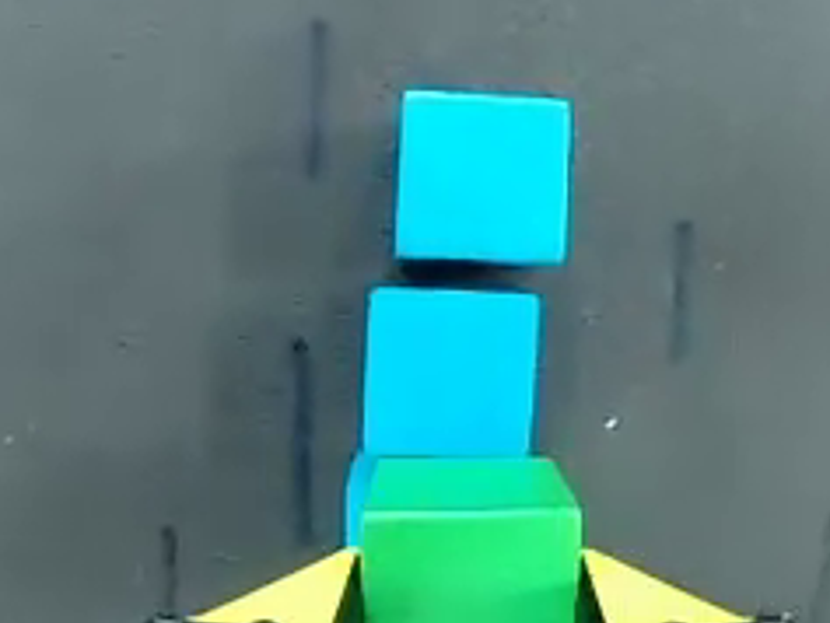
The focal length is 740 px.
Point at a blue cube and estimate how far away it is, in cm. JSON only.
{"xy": [485, 176], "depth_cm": 12.9}
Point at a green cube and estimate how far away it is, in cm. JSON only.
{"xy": [471, 537], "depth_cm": 9.7}
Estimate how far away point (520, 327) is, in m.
0.13
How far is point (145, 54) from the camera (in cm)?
15.4
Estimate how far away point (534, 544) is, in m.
0.10
